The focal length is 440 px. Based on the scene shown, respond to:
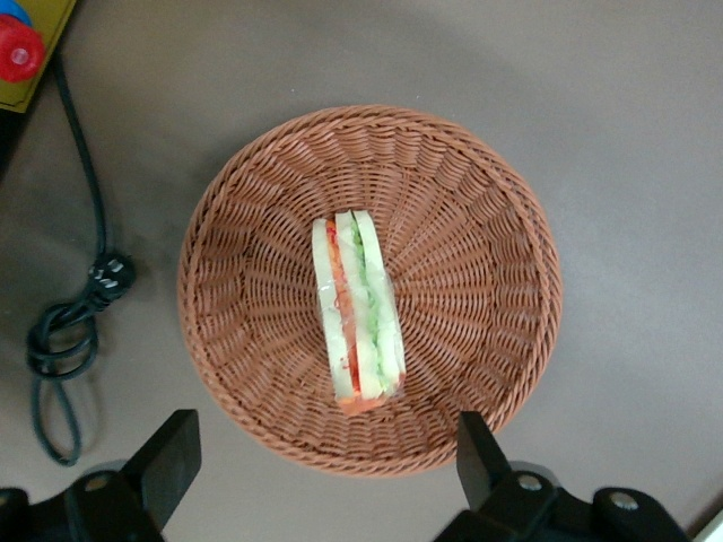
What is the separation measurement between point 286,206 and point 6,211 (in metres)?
0.25

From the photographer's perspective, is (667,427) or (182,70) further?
(667,427)

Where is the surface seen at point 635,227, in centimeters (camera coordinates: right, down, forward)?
(22.7, -4.1, 36.5)

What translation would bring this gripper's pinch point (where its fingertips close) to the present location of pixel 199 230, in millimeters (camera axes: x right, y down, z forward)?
(-112, -87, 166)

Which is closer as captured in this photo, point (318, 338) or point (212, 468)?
point (318, 338)

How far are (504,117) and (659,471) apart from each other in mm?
353

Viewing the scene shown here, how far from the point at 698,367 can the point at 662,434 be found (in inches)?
2.72

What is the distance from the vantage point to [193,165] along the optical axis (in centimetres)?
37.3

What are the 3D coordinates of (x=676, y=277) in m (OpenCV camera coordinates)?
(0.266, 0.000, 0.371)

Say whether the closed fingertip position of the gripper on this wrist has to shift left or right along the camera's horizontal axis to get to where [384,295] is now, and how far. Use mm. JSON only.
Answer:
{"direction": "right", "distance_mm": 26}

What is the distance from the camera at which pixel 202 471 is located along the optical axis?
1.411 ft

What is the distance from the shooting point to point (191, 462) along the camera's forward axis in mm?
142

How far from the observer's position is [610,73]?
34.4 centimetres

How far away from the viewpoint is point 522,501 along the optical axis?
3.83 inches

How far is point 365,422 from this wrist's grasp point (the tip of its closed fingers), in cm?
23.7

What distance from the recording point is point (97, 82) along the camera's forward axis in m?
0.36

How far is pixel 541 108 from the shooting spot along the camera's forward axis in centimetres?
35.1

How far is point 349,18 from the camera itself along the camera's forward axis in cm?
34.6

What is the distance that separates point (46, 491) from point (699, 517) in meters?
0.64

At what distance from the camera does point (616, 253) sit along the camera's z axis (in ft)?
1.21

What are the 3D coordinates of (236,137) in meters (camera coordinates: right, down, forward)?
(-0.107, -0.117, 0.367)

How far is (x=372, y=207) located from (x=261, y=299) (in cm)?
12.5

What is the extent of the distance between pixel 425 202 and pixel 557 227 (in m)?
0.12

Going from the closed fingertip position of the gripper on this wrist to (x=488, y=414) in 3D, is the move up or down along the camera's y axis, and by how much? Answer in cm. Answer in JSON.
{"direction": "down", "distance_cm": 5.7}
